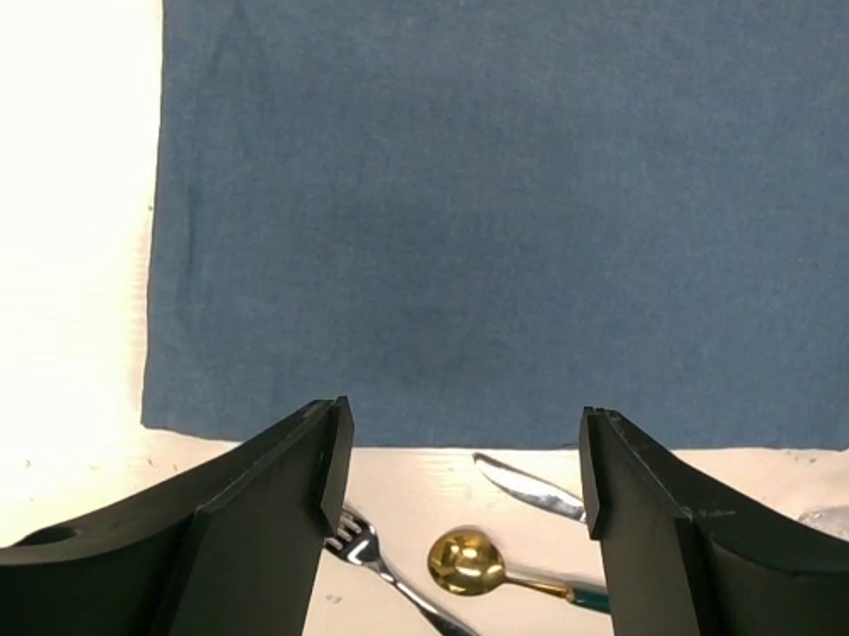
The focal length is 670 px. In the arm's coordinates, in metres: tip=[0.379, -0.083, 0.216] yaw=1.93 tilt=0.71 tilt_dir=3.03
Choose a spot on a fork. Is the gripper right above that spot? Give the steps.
Fork: at (405, 582)
Going straight down, the gripper lands at: (334, 284)
Offset right in the image: about 0.034 m
Offset up in the image: about -0.185 m
Image right, in the arm's axes = (cos(yaw), sin(yaw)) = (cos(1.93), sin(1.93)) = (-0.352, 0.936)
Image up, in the arm's axes = (-sin(yaw), cos(yaw)) = (-0.936, -0.352)
Move = offset right * image right + offset up * image up = 0.034 * (-0.352, 0.936) + (-0.185) * (-0.936, -0.352) = (0.161, 0.097) m
New position = tip + move = (0.379, -0.083) + (0.161, 0.097) = (0.540, 0.014) m
Distance to move = sqrt(0.161^2 + 0.097^2) = 0.188 m
Lined up (within 0.02 m)? 0.188 >= 0.02, so no
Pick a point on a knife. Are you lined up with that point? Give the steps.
Knife: at (530, 485)
Going straight down, the gripper lands at: (334, 284)
Offset right in the image: about 0.114 m
Offset up in the image: about -0.132 m
Image right, in the arm's axes = (cos(yaw), sin(yaw)) = (cos(1.93), sin(1.93)) = (-0.352, 0.936)
Image up, in the arm's axes = (-sin(yaw), cos(yaw)) = (-0.936, -0.352)
Move = offset right * image right + offset up * image up = 0.114 * (-0.352, 0.936) + (-0.132) * (-0.936, -0.352) = (0.083, 0.153) m
New position = tip + move = (0.379, -0.083) + (0.083, 0.153) = (0.462, 0.070) m
Distance to move = sqrt(0.083^2 + 0.153^2) = 0.174 m
Lined up (within 0.02 m)? 0.174 >= 0.02, so no
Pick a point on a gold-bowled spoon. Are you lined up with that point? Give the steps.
Gold-bowled spoon: at (463, 564)
Going straight down, the gripper lands at: (334, 284)
Offset right in the image: about 0.068 m
Offset up in the image: about -0.176 m
Image right, in the arm's axes = (cos(yaw), sin(yaw)) = (cos(1.93), sin(1.93)) = (-0.352, 0.936)
Image up, in the arm's axes = (-sin(yaw), cos(yaw)) = (-0.936, -0.352)
Move = offset right * image right + offset up * image up = 0.068 * (-0.352, 0.936) + (-0.176) * (-0.936, -0.352) = (0.141, 0.126) m
New position = tip + move = (0.379, -0.083) + (0.141, 0.126) = (0.520, 0.043) m
Distance to move = sqrt(0.141^2 + 0.126^2) = 0.189 m
Lined up (within 0.02 m)? 0.189 >= 0.02, so no
